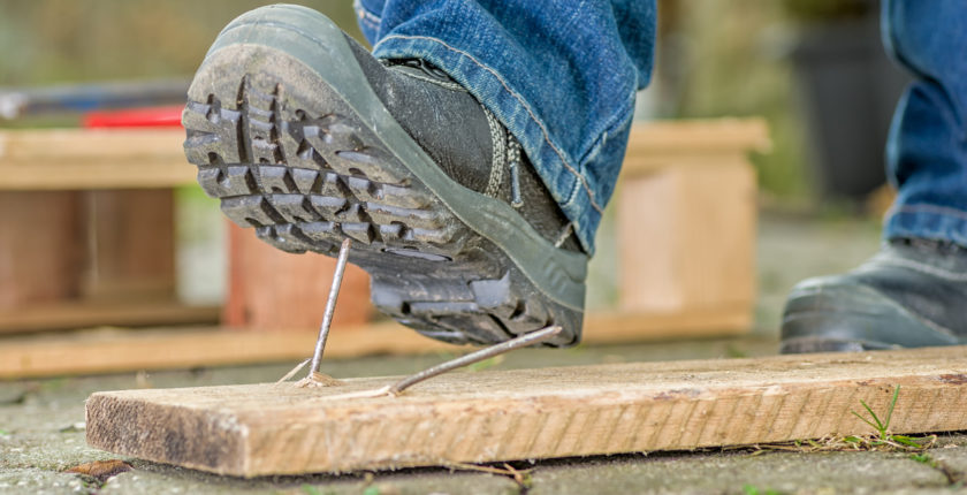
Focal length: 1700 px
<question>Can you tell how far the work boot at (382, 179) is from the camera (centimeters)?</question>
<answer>90</answer>
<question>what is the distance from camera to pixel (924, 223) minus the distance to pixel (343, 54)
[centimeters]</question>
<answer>26</answer>
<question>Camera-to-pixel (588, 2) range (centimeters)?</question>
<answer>101</answer>
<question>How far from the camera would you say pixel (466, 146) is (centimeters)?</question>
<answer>95</answer>
